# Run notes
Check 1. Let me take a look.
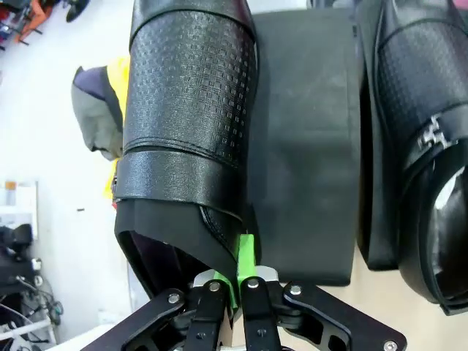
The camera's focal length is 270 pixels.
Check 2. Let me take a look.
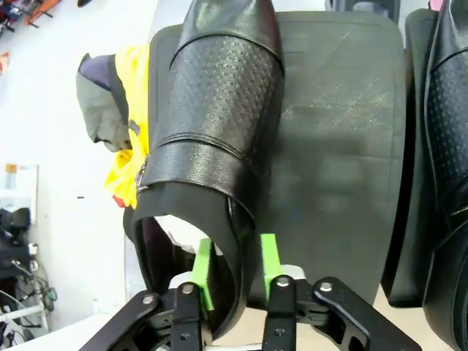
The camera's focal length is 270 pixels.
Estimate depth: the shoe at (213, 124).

5.3in.

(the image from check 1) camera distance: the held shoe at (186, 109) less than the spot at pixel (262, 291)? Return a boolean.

False

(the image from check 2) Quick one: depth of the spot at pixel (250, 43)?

5.8in.

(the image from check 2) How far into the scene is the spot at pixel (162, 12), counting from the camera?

59.2in.

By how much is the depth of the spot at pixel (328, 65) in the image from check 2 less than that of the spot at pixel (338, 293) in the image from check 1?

4.5in.

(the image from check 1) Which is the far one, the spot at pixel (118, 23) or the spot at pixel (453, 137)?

The spot at pixel (118, 23).

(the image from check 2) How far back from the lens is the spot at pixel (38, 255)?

73.6in.

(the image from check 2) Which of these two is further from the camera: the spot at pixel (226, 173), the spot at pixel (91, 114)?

The spot at pixel (91, 114).

